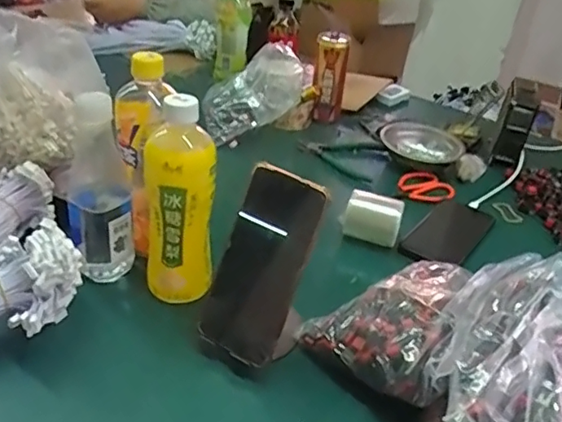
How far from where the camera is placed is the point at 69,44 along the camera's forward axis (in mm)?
691

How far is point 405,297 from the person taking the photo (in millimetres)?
508

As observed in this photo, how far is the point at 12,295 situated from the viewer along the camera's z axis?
0.486 metres

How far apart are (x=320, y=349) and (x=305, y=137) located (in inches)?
19.67

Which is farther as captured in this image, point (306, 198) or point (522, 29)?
point (522, 29)

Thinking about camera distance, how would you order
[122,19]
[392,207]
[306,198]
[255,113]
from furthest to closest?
1. [122,19]
2. [255,113]
3. [392,207]
4. [306,198]

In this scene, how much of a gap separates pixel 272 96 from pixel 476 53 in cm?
126.0

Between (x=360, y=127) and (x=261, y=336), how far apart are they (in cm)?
55.4

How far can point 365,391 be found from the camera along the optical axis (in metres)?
0.491

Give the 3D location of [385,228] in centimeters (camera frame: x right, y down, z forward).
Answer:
(12.2, 2.0, 66.2)

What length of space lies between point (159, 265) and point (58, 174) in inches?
8.99

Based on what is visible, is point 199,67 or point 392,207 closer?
point 392,207

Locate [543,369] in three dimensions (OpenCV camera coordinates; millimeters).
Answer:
(183, 110, 393)

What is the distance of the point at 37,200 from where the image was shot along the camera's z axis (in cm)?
62.5

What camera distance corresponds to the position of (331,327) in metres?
0.512

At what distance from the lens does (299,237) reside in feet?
1.521

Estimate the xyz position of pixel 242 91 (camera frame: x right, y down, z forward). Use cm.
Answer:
(-6.1, -18.7, 88.9)

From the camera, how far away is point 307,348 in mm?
527

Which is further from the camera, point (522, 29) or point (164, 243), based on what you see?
point (522, 29)

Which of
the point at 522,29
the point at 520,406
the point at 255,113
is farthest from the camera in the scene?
the point at 522,29

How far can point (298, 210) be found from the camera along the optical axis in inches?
18.29

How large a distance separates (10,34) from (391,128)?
54.6 centimetres

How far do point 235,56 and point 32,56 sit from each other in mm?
393
